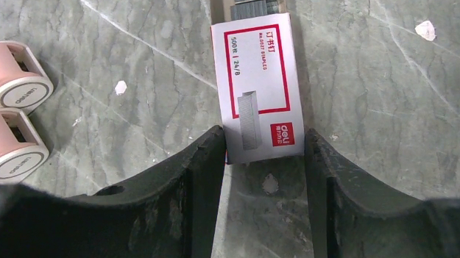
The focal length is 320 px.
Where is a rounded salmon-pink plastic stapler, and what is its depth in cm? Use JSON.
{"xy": [9, 83], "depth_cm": 15.0}
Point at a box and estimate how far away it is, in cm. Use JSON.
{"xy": [252, 40], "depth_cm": 15.0}
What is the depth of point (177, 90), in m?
0.165
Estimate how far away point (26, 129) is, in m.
0.159
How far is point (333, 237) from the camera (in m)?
0.084
